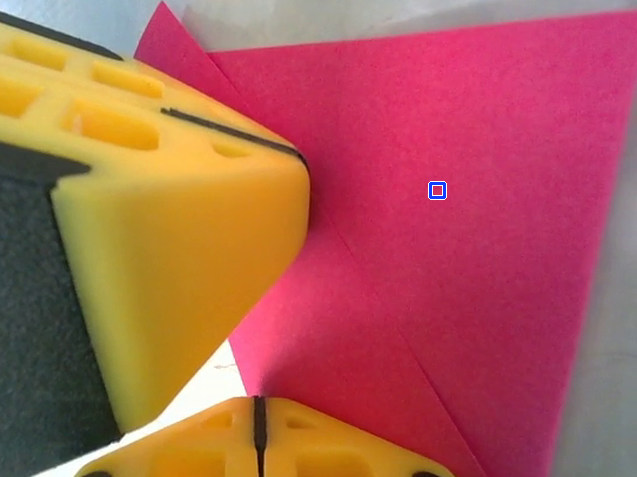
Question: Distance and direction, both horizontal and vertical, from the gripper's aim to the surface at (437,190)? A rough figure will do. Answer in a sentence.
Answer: I'd say 2 centimetres to the right and 5 centimetres up.

